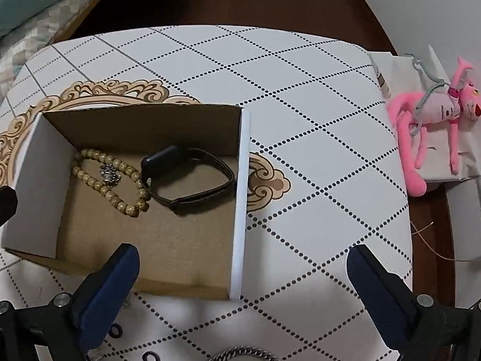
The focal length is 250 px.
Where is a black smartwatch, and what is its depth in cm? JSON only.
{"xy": [164, 161], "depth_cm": 18.9}
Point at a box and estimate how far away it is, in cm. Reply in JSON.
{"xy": [65, 227], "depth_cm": 19.0}
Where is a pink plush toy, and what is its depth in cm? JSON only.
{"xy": [441, 106], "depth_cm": 49.1}
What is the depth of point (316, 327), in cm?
17.2
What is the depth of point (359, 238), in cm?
20.1
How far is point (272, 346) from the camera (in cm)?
16.6
